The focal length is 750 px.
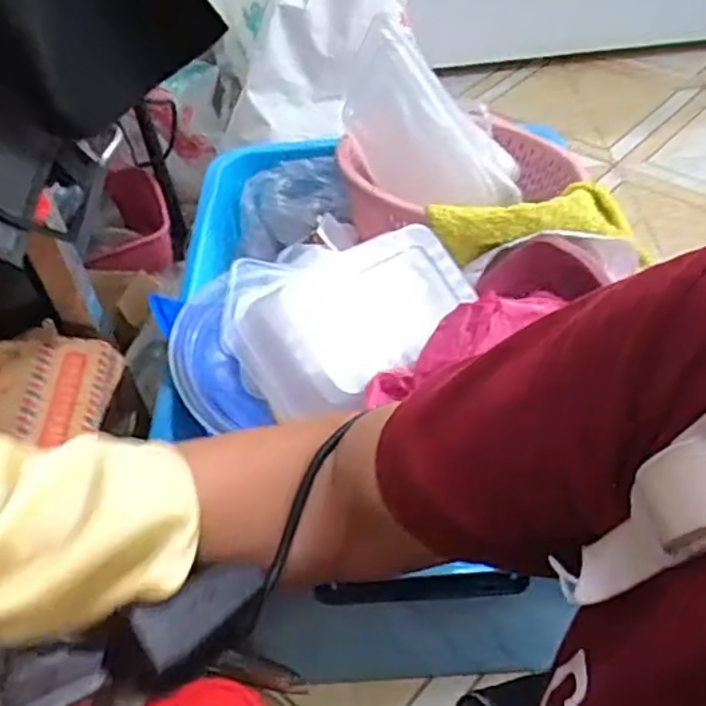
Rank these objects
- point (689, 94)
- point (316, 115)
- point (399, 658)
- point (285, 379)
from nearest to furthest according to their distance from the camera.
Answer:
point (285, 379)
point (399, 658)
point (316, 115)
point (689, 94)

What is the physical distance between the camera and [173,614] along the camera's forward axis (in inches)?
11.24

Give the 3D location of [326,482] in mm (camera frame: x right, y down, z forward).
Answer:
(-13, 63, 363)

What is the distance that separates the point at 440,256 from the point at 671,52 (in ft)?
6.605

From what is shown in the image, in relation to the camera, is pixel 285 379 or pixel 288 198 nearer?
pixel 285 379

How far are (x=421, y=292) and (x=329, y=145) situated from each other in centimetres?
45.4

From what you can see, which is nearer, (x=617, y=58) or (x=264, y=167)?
(x=264, y=167)

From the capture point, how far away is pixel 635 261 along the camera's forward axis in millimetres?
736

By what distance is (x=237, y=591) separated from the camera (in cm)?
30.8

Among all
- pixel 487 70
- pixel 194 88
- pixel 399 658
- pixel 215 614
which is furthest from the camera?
pixel 487 70

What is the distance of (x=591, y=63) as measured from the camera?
2.294m

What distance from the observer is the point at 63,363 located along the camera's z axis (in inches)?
26.22

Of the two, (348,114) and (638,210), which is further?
(638,210)

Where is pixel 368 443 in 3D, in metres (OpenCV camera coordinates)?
(0.008, 0.044, 0.366)

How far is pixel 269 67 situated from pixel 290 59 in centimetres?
4.1

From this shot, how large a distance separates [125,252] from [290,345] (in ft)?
2.501

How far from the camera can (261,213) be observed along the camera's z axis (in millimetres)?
992

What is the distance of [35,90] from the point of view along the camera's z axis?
0.483 metres

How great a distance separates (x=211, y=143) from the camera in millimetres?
1485

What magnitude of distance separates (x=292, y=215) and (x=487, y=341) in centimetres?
47.0

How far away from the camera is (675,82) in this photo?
2.116m

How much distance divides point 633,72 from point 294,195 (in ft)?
5.369

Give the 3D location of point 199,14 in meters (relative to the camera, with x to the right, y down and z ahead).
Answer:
(-0.109, -0.241, 0.533)
